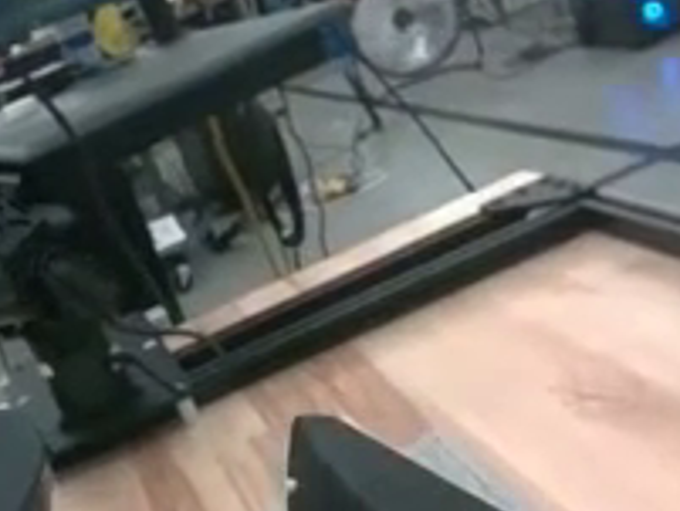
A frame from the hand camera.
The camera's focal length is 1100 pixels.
1. The surface at [495, 390] is it farther from camera than the surface at [204, 407]? Return a boolean.
False
2. How far does the surface at [160, 478] sit from the surface at [204, 407] (mm)?
91 mm.
3. What's the z-distance of the surface at [346, 228] from the camera (mm)?
3516 mm.
4. Depth to the surface at [566, 89], please. (in mm)
4266 mm.
